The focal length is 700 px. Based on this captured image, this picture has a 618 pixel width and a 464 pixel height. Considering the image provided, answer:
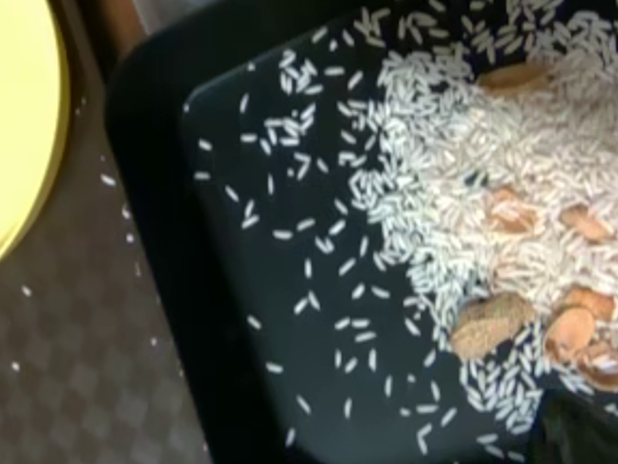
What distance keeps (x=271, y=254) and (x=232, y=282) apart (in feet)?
0.06

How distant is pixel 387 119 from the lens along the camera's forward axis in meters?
0.24

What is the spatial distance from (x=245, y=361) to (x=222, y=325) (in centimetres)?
1.6

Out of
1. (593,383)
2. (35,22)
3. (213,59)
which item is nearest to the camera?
(593,383)

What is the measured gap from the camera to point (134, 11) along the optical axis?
272 mm

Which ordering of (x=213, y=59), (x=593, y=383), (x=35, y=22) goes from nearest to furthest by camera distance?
1. (x=593, y=383)
2. (x=213, y=59)
3. (x=35, y=22)

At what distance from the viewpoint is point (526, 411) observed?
234 millimetres

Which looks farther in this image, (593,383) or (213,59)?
(213,59)

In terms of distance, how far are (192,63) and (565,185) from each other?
0.13m

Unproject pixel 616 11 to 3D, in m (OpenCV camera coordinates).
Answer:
(0.091, -0.067, 0.225)

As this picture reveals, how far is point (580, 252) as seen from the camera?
228 mm

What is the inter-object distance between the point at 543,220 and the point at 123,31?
171 millimetres

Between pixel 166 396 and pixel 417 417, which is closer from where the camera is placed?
pixel 417 417

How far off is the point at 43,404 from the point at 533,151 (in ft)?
0.69

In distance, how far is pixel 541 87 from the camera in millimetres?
231

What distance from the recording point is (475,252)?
9.30 inches

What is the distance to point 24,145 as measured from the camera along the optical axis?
281 mm

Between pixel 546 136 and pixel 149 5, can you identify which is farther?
pixel 149 5

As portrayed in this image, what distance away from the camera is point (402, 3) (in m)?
0.24

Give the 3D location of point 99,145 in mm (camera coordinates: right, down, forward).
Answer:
(-86, -36, 276)

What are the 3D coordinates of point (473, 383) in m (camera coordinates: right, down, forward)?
(0.050, 0.048, 0.238)

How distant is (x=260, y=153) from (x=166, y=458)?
0.401 ft

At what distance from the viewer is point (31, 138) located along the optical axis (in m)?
0.28
